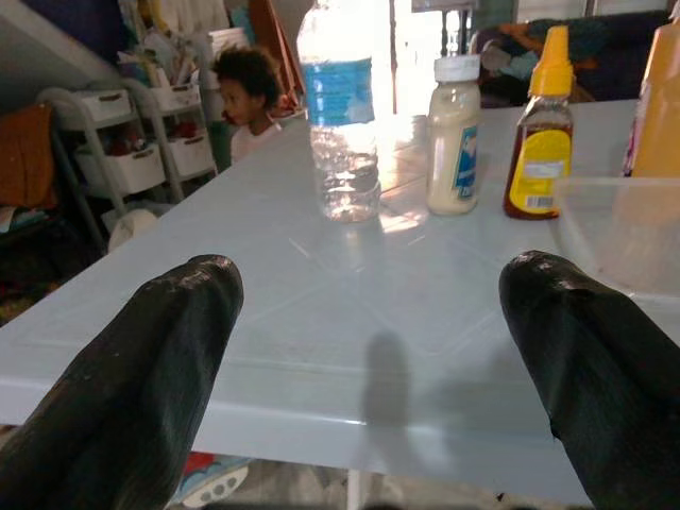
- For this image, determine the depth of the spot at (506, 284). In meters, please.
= 0.100
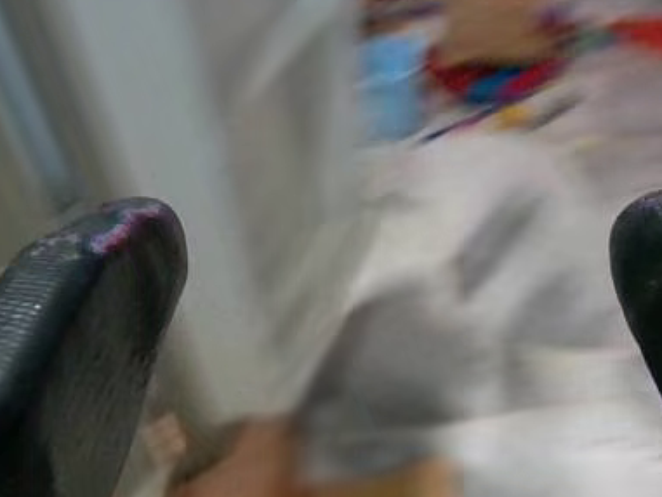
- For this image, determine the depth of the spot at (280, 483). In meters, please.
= 0.829
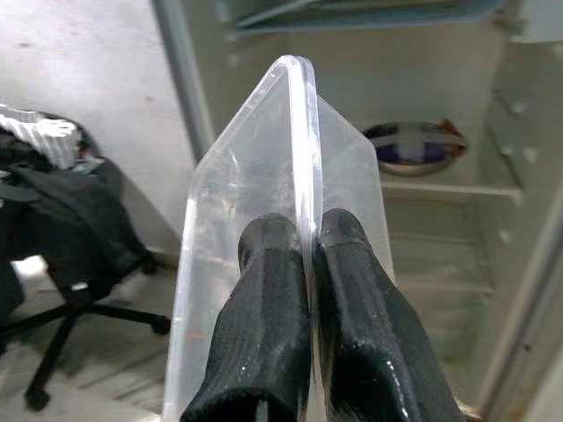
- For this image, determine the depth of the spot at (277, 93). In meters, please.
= 0.130
